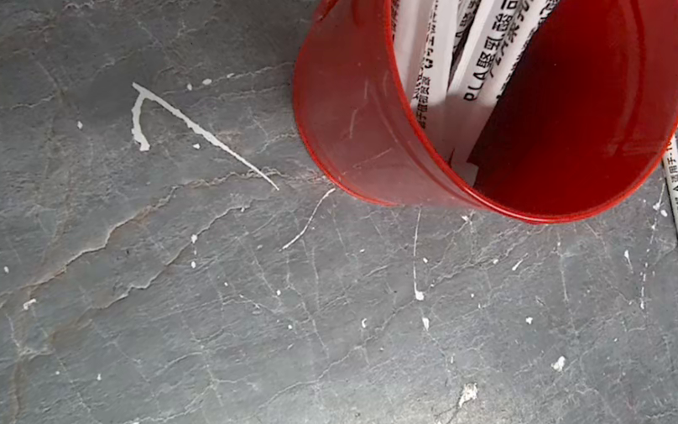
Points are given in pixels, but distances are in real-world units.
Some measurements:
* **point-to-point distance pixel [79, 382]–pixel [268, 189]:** 10.0cm.
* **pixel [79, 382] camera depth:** 22.3cm.
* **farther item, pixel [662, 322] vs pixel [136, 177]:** Pixel [662, 322].
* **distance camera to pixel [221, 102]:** 23.3cm.
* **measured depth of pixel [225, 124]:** 23.4cm.
